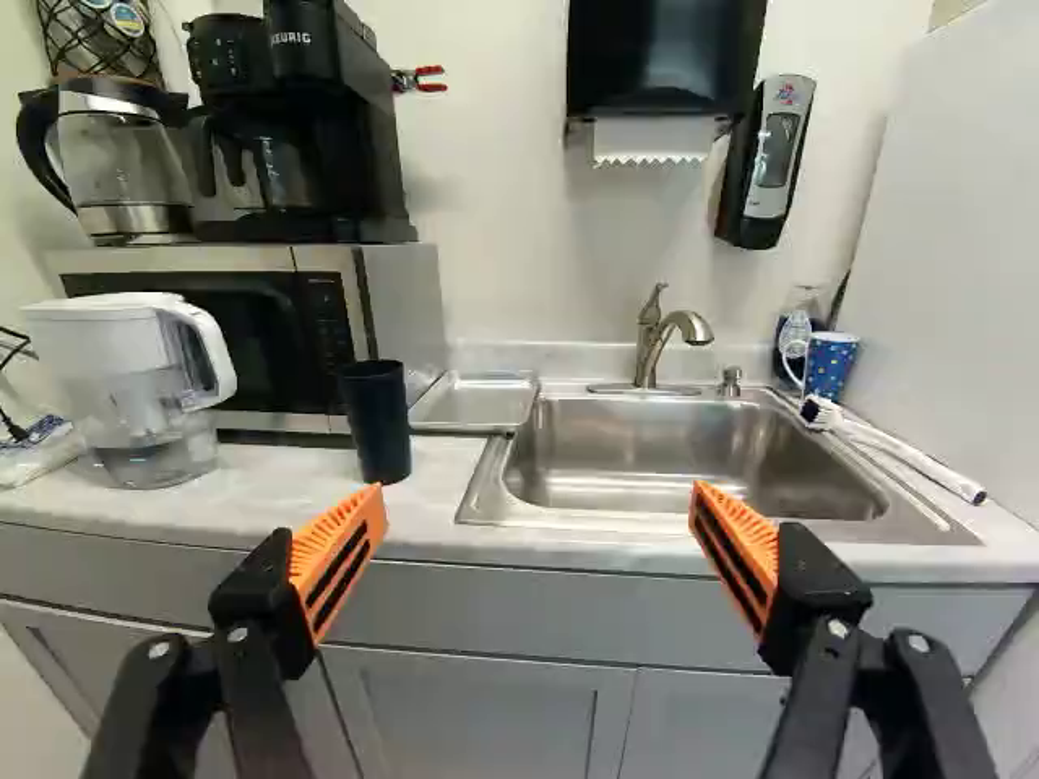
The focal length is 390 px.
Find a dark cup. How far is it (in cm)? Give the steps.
Pixel: (375, 426)
Opposite edges: (370, 361), (385, 485)
Size in the image = √((385 − 370)² + (485 − 361)²) = 125 px
Actual size ≈ 18.3 cm
Depth = focal length × actual size / size in the image = 390 × 18.3 / 125 = 57.1 cm
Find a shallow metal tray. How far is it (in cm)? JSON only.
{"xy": [471, 406], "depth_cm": 81.1}
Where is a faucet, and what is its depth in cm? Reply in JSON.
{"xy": [653, 343], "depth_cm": 82.2}
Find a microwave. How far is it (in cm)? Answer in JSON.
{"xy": [268, 333], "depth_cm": 59.2}
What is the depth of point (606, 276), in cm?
92.3
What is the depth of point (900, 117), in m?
0.69
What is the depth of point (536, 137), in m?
0.83
